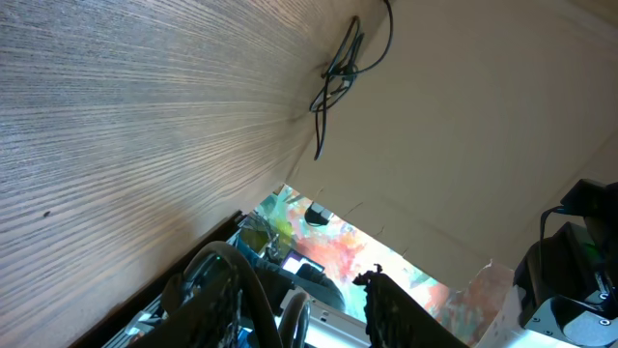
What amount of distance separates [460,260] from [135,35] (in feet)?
3.303

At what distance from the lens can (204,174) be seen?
335 millimetres

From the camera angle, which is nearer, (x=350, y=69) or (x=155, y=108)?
(x=155, y=108)

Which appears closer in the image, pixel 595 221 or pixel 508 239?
pixel 595 221

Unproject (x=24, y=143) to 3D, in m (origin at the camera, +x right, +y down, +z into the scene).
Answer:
(-0.120, -0.013, 0.131)

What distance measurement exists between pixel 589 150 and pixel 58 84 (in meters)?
1.043

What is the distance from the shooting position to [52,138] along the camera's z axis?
0.463 ft

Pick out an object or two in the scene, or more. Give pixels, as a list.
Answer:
- cable strands (266, 304)

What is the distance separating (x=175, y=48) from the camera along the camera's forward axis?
0.586 ft

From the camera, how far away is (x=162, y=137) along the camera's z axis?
221 millimetres

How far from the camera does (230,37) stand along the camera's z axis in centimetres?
22.3

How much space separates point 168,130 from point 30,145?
94 mm

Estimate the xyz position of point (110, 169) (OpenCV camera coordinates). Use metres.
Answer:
(-0.122, -0.003, 0.191)

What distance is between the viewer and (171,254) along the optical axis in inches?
15.57

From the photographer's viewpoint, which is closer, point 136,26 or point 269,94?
point 136,26

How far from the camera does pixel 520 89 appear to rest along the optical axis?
77.8cm

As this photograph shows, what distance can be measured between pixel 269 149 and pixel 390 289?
0.480 metres

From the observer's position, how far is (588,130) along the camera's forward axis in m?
0.772
